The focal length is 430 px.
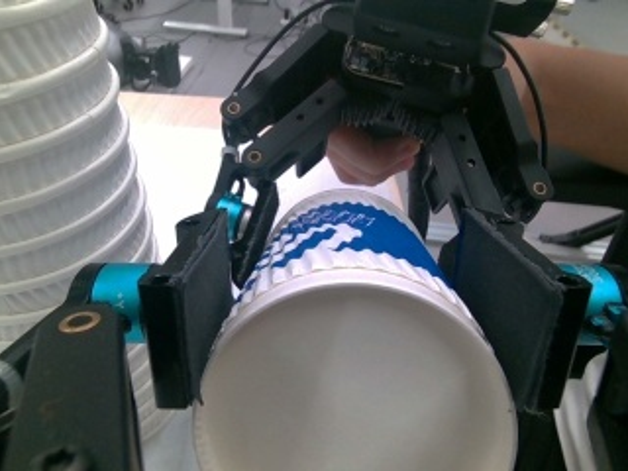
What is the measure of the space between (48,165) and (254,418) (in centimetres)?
8.6

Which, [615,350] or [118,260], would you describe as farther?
[118,260]

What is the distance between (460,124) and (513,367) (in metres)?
0.101

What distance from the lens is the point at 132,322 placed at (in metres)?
0.076

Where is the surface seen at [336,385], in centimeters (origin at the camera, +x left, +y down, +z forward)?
(-0.4, 2.6, 7.3)

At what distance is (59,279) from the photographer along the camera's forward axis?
0.131 m

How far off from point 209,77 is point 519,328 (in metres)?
2.136

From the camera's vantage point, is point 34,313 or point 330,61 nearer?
point 34,313

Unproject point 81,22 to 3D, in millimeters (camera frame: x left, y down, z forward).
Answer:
(60, -55, 108)

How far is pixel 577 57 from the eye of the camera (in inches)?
10.39

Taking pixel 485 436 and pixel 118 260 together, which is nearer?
pixel 485 436

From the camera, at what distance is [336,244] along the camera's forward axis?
8.3 centimetres

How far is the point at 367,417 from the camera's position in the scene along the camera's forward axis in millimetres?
73

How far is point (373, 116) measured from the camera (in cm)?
16.4

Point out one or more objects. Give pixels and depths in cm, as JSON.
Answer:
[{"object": "paper cup", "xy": [352, 334], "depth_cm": 7.1}]

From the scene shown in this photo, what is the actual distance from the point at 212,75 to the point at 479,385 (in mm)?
2160

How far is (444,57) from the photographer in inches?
5.77

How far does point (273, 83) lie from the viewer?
0.161 meters
